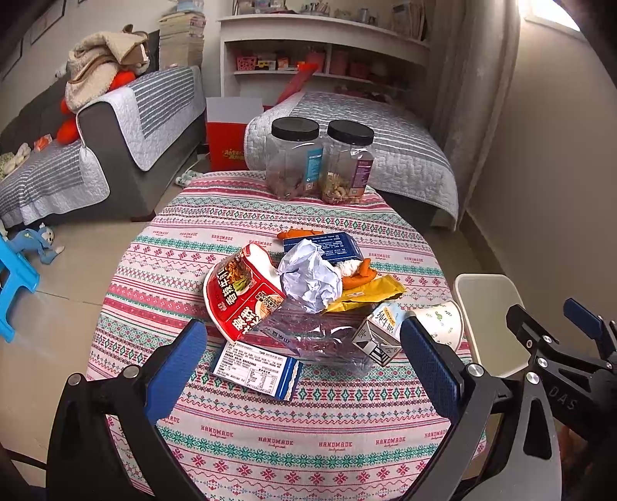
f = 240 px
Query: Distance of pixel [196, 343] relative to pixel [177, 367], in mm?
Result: 19 mm
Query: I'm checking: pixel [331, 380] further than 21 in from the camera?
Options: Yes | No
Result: No
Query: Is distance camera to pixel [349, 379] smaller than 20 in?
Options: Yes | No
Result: Yes
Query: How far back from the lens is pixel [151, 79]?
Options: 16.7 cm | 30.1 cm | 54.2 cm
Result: 54.2 cm
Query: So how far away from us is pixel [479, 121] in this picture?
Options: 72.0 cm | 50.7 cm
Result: 50.7 cm
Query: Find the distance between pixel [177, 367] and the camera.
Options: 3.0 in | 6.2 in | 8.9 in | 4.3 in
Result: 3.0 in
